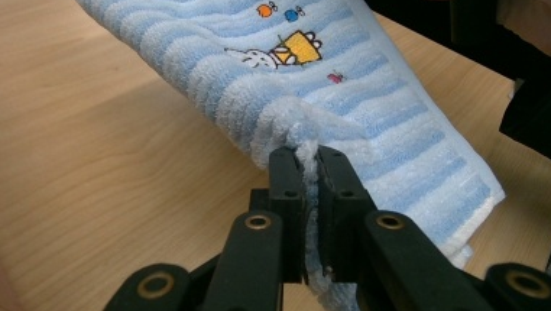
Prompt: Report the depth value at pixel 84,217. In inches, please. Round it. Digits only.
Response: 7

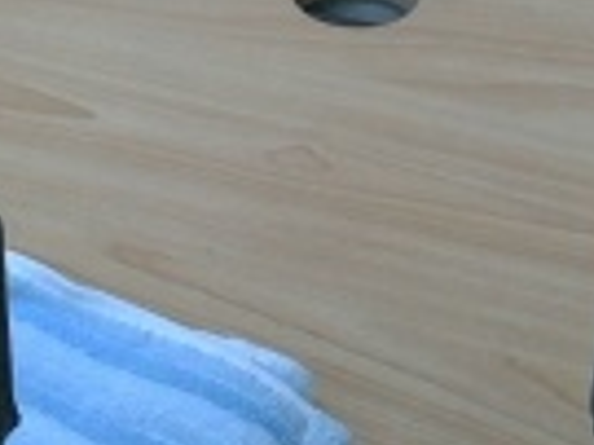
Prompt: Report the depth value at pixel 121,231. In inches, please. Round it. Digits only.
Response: 11

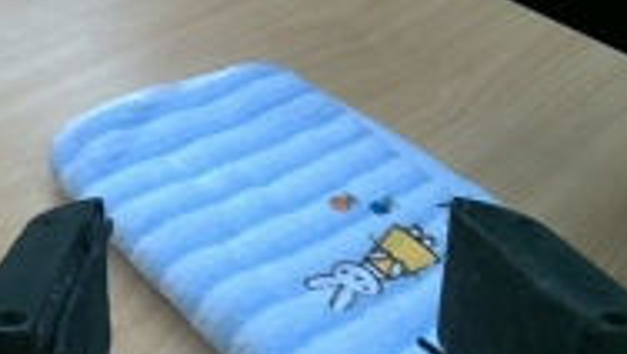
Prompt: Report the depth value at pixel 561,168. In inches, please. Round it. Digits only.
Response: 15

